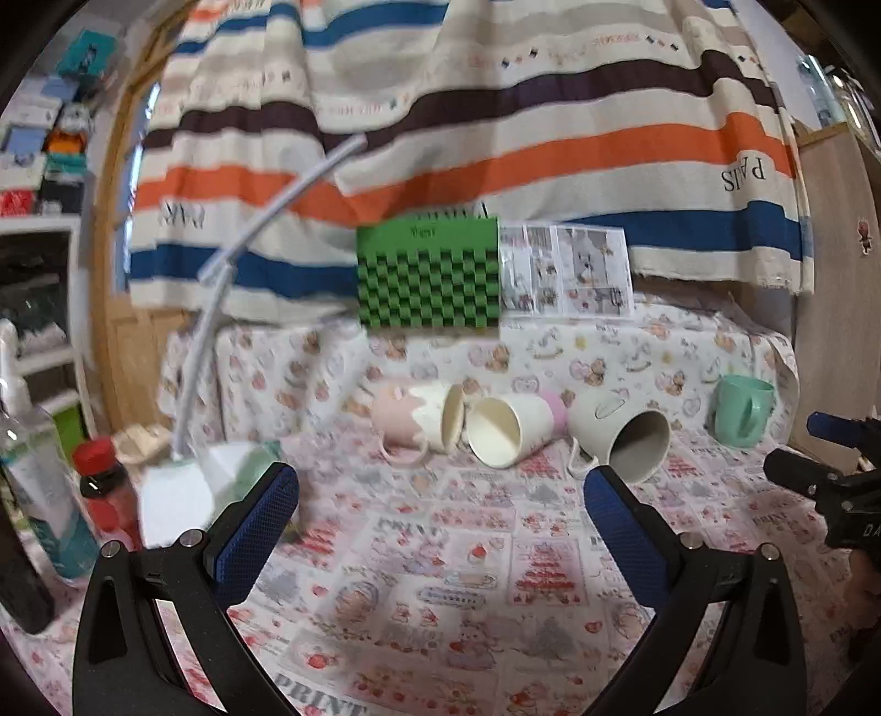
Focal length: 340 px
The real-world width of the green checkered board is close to 170 mm.
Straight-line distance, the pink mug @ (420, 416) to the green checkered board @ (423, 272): 167 mm.
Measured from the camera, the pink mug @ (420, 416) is 359 mm away.
